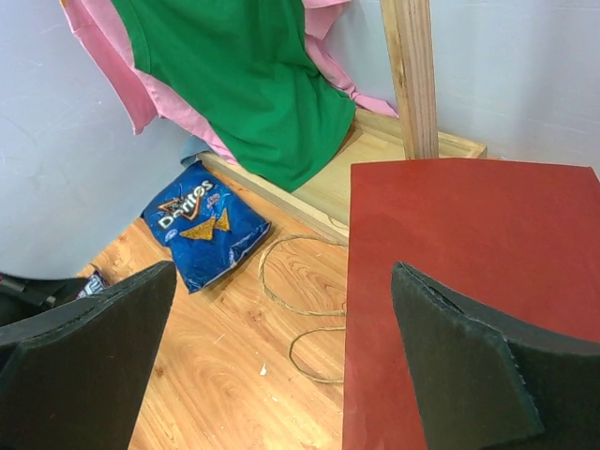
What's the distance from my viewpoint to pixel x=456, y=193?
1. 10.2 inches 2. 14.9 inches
2.

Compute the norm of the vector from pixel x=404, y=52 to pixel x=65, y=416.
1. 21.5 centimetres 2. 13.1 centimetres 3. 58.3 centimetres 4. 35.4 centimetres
4.

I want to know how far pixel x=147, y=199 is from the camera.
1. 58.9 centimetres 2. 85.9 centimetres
2.

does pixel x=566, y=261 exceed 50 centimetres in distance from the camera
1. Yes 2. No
2.

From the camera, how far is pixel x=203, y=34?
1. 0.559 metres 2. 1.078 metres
1.

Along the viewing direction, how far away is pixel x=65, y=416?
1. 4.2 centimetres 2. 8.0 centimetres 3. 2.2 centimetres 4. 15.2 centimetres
2.

